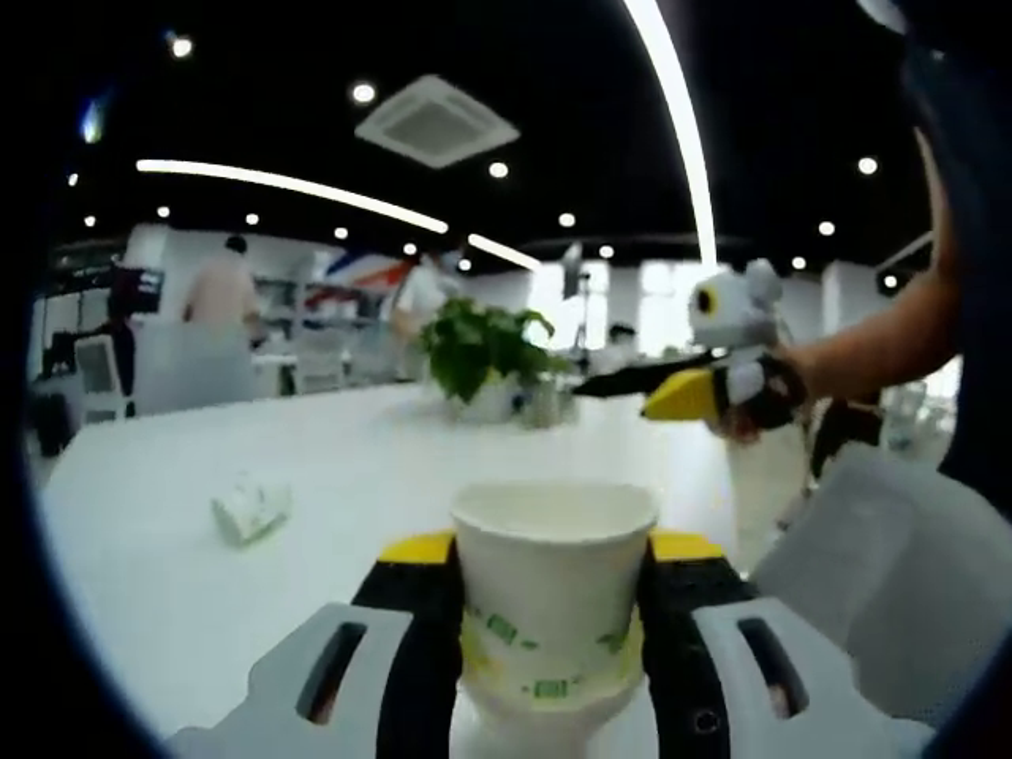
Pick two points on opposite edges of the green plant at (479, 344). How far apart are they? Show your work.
Physical size ≈ 30.6 cm
Opposite edges: (429, 360), (549, 322)
Size in the image = √((549 - 429)² + (360 - 322)²) = 126 px
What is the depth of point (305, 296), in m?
4.15
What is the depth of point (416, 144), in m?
1.98
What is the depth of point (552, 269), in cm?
570.0
